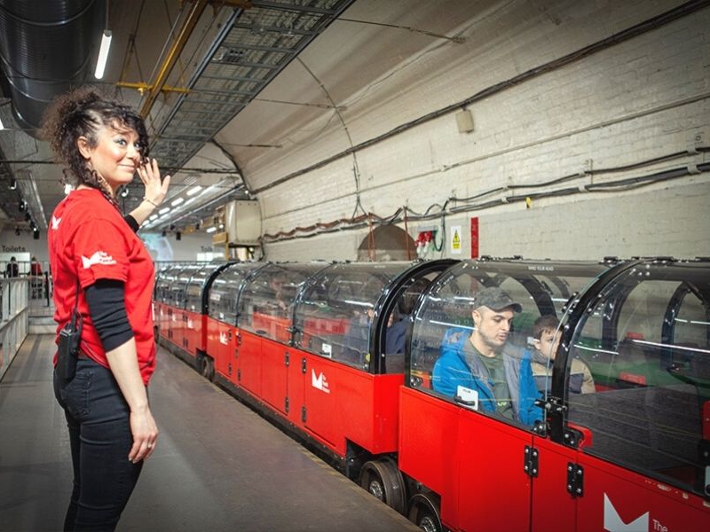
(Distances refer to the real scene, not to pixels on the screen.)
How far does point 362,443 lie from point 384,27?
5238 mm

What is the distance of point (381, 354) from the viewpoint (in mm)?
4205

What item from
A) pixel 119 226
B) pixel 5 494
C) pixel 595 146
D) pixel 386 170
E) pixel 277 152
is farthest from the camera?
pixel 277 152

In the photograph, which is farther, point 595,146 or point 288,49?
point 288,49

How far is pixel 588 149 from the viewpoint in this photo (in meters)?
5.69

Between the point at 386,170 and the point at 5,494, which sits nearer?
the point at 5,494

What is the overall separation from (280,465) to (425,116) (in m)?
5.00

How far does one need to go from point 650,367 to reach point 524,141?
4.21m

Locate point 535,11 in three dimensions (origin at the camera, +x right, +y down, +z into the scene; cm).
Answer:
(172, -242, 568)

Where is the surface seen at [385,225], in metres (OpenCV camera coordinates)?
(0.48, -0.63, 9.26)

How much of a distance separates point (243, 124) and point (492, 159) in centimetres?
686

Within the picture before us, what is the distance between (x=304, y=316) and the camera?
5483mm

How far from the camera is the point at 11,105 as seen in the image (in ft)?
32.8

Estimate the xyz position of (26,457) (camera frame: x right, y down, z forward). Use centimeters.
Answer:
(-264, 154, 469)

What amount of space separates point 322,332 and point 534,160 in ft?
9.87

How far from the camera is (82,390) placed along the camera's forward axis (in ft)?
5.52

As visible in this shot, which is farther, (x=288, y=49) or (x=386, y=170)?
(x=386, y=170)

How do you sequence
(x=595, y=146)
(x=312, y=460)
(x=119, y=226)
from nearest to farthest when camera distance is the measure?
1. (x=119, y=226)
2. (x=312, y=460)
3. (x=595, y=146)

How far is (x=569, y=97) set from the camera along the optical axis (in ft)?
19.1

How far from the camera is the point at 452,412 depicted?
336cm

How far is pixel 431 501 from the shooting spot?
11.8 ft

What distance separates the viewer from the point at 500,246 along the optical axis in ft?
22.2

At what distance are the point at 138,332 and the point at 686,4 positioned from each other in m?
4.79
